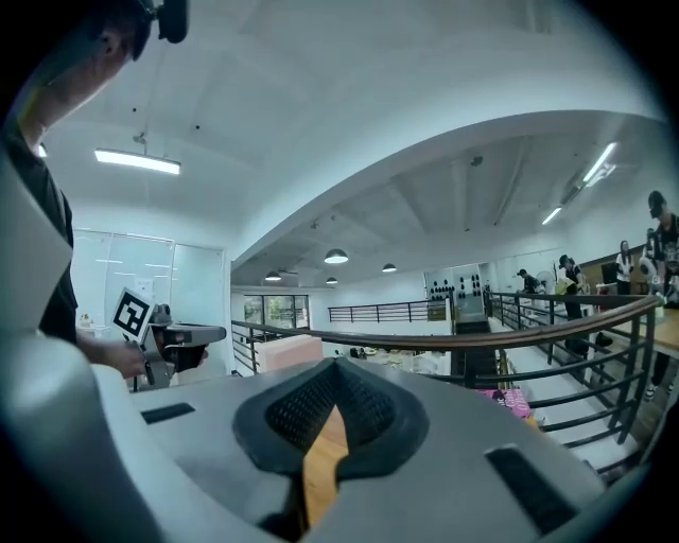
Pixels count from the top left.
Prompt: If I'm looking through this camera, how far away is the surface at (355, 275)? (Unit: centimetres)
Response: Somewhere near 756.9 centimetres.

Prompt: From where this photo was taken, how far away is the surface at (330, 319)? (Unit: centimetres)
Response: Maybe 885.5 centimetres.

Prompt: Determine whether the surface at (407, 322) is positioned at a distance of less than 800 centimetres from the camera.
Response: yes

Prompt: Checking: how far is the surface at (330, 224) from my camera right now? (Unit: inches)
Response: Roughly 175.3 inches.

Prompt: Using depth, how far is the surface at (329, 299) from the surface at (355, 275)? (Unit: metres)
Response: Approximately 2.396 metres.

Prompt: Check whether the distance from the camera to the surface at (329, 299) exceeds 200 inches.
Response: yes

